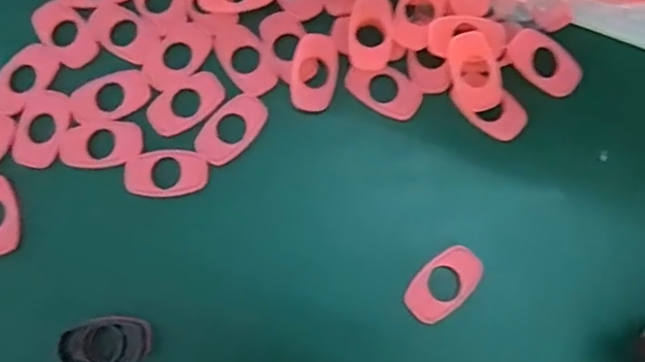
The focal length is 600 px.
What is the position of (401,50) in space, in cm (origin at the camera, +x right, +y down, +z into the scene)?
(3.3, -5.6, 25.0)

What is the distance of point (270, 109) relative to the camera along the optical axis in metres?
0.253

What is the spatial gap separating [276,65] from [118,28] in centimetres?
7.2

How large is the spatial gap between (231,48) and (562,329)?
202mm

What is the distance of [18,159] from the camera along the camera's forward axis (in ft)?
0.818

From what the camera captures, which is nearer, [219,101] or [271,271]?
[219,101]

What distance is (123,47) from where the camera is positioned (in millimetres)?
256

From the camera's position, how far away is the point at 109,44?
258 mm

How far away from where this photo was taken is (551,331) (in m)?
0.294

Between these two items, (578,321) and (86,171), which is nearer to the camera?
(86,171)

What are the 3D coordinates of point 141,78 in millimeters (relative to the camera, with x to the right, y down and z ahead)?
(-77, -44, 253)

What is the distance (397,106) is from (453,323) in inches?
4.56

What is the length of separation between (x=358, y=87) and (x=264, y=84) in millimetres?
40

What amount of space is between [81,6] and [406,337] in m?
0.215

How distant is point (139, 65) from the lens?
9.96 inches

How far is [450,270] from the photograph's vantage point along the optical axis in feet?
0.786

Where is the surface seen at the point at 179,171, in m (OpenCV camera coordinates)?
(-0.059, -0.005, 0.249)

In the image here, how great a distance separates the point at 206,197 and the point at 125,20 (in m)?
0.086

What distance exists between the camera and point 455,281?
0.787 feet

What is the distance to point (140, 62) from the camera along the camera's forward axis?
25.4 centimetres
